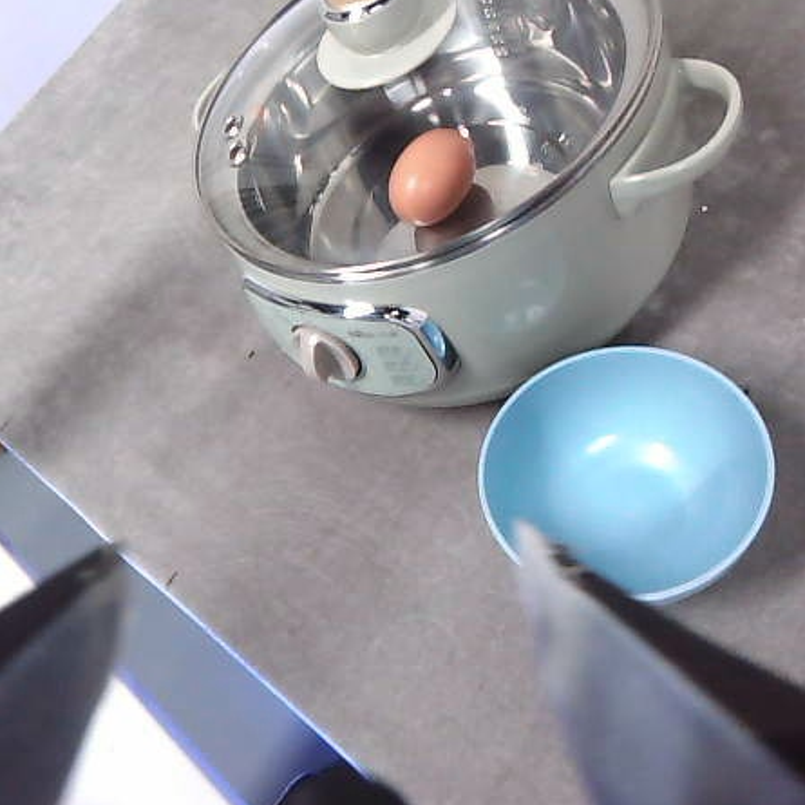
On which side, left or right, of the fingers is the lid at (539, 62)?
Right

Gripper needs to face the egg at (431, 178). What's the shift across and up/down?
Right by 5.5 cm / up by 2.6 cm

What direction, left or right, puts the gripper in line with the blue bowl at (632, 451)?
Right

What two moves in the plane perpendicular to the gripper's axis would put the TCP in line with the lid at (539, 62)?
Right by 11.7 cm / up by 8.4 cm

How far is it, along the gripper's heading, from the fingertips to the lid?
37.7 cm

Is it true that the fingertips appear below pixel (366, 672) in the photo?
No

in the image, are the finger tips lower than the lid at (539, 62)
Yes

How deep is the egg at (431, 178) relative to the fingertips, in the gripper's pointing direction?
34.0 cm

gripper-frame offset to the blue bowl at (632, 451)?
Right by 14.6 cm / down by 9.2 cm / forward by 24.3 cm

